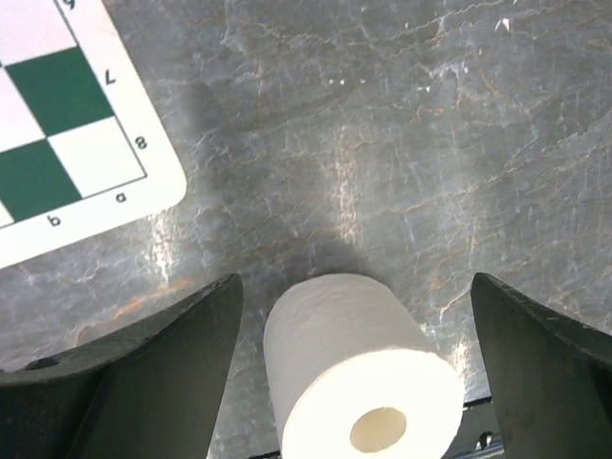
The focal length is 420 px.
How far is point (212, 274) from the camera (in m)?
0.277
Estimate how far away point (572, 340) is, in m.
0.085
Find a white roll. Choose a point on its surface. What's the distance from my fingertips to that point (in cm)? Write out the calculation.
Where the fingertips would meet: pixel (356, 282), depth ~ 14.9 cm
White roll: pixel (365, 387), depth ~ 22.0 cm
Forward = object depth - fingertip depth = 22.0 - 14.9 = 7.1 cm
Right of the fingertips ~ 0.4 cm
Down from the fingertips ~ 6.5 cm
Distance = sqrt(forward**2 + right**2 + down**2) = sqrt(7.1**2 + 0.4**2 + 6.5**2) = 9.6 cm
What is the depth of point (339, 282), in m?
0.290
